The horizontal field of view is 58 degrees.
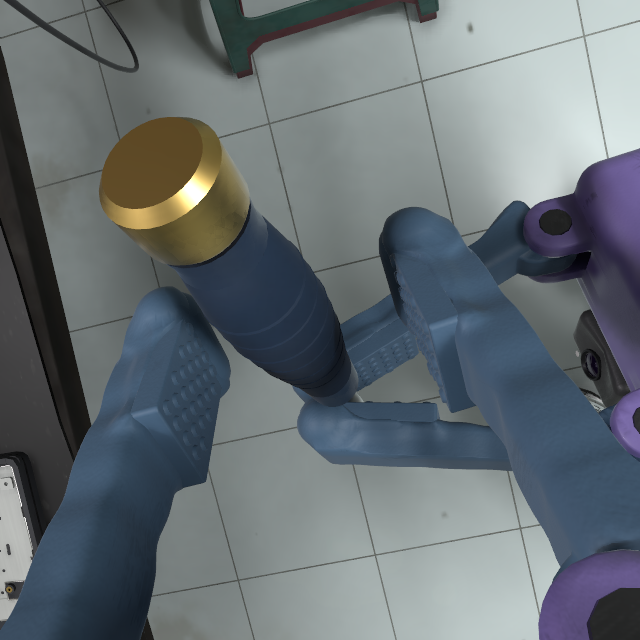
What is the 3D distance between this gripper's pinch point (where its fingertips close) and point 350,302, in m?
0.980

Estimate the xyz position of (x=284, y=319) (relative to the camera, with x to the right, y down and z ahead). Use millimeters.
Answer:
(-6, 0, 104)

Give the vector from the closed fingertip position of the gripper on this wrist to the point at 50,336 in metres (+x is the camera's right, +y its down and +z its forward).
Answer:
(-0.177, 0.015, 0.251)

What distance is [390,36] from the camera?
1052 millimetres

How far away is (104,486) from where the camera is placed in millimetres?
93

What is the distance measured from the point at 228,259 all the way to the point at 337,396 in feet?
0.247

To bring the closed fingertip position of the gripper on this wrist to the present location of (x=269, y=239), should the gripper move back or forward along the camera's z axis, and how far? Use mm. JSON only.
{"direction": "back", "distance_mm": 41}

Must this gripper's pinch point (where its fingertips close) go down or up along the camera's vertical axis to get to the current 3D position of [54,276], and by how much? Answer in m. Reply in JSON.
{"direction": "up", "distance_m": 0.027}

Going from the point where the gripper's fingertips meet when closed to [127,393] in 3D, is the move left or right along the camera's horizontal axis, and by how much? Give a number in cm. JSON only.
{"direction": "left", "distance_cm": 3.2}

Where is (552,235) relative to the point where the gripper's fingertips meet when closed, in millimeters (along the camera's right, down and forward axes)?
(75, -22, 37)

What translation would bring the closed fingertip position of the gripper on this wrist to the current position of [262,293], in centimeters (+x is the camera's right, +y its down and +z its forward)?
(-0.5, -0.1, -3.9)

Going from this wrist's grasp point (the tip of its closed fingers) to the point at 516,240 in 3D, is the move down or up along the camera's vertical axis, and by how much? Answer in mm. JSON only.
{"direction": "up", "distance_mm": 21}

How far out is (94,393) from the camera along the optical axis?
1182mm

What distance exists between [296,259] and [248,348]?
20 millimetres

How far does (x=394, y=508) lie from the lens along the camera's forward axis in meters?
1.151

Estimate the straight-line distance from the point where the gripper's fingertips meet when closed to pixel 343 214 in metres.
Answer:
0.981

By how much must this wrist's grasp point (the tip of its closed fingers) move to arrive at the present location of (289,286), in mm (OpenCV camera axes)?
(-1, -2, -34)

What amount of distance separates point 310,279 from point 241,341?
1.8 centimetres

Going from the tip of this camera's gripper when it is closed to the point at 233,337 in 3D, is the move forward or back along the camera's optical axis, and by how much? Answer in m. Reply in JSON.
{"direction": "back", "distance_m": 0.028}

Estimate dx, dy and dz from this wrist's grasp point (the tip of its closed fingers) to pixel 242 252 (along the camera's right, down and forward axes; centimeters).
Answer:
(-0.7, -0.7, -4.7)
